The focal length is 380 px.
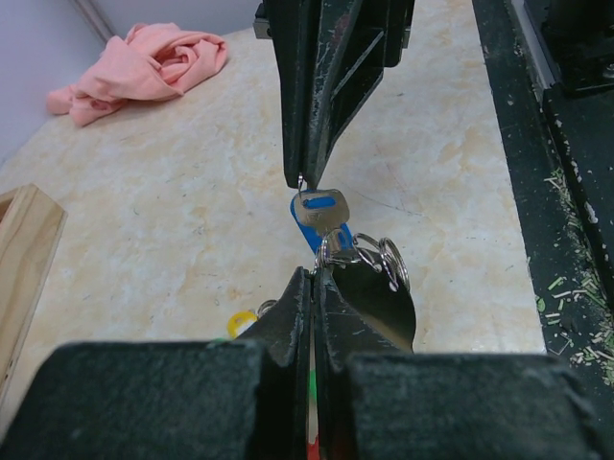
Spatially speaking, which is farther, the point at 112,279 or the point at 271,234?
the point at 112,279

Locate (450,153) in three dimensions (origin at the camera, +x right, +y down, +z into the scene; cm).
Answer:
(11.8, -6.5, 31.7)

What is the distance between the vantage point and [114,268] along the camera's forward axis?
0.352m

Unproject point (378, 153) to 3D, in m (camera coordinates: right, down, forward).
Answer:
(0.061, -0.070, 0.343)

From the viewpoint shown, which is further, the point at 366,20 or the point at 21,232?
the point at 21,232

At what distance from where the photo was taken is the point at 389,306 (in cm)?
14.6

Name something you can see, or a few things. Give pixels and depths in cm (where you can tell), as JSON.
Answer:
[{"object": "keyring", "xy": [369, 257]}, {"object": "blue key", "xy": [312, 218], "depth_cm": 16.2}]

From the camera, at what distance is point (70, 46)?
28.03 inches

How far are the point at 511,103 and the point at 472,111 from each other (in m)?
0.049

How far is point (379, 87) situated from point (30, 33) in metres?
0.640

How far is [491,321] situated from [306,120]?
0.165 m

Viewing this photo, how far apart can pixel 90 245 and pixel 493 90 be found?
0.443 m

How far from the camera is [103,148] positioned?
52.0 centimetres

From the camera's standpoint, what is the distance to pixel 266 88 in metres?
0.486

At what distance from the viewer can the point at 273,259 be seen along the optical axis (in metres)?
0.302

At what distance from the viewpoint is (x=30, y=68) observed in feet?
2.106

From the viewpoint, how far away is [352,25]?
13.4 cm

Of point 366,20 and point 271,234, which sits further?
point 271,234
